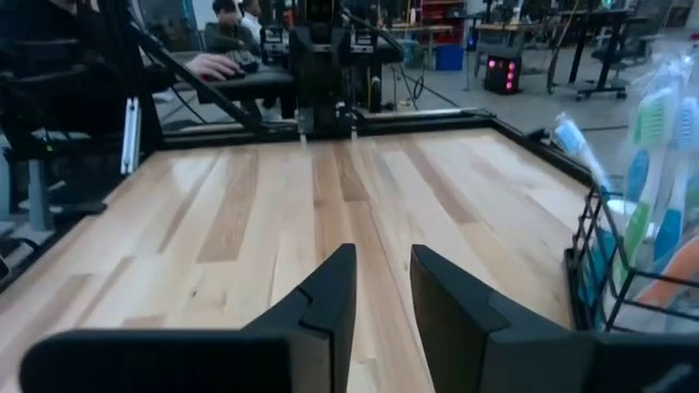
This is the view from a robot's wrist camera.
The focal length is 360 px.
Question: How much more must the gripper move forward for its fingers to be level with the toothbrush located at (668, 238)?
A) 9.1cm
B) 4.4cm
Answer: A)

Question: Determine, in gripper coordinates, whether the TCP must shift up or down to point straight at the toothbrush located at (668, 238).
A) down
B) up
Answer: A)

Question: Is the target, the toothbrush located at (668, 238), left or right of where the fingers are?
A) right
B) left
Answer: A)

